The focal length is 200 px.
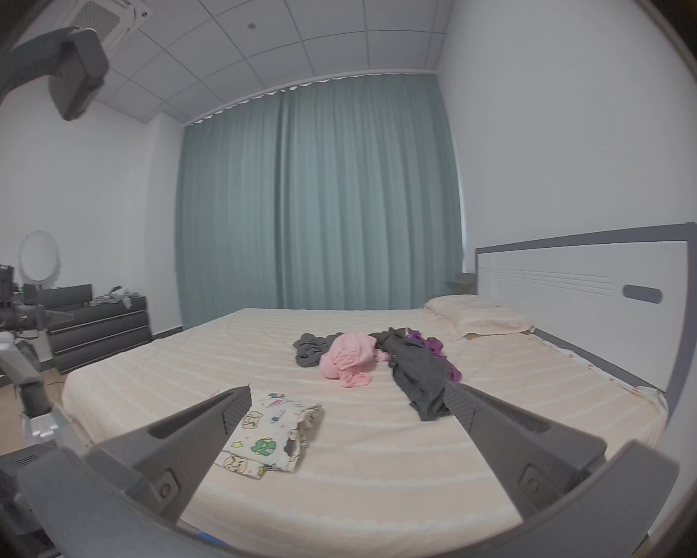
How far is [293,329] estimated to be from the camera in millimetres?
1111

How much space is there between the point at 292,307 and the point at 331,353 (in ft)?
4.747

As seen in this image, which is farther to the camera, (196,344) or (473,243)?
(473,243)

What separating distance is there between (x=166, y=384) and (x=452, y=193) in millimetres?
2303

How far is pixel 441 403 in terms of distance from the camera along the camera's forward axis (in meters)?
0.390

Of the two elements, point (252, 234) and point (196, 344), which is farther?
point (252, 234)

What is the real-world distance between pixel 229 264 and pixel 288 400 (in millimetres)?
2059

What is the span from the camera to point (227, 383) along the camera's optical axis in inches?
21.10

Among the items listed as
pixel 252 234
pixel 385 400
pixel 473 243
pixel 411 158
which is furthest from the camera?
pixel 252 234

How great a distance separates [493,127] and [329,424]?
177.2 centimetres

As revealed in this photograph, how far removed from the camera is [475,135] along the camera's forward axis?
4.121 ft

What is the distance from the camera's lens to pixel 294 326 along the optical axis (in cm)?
119.4

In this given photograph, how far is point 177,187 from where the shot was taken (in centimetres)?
207.6

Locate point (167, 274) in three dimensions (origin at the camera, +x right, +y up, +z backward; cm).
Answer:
(-223.2, 8.1, -201.1)

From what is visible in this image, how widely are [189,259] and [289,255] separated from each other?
1.401 meters

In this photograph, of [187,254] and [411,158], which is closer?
[411,158]

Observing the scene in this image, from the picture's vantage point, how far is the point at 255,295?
2046 mm

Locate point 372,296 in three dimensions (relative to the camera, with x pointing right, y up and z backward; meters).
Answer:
(0.220, -0.158, -1.879)

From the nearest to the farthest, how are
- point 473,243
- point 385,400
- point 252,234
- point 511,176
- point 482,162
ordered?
point 385,400, point 511,176, point 482,162, point 473,243, point 252,234

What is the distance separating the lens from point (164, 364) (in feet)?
1.943

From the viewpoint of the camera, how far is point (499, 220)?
1.146 metres

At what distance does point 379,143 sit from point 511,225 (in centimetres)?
141.2

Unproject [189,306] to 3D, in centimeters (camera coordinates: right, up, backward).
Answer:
(-202.7, -34.2, -218.4)
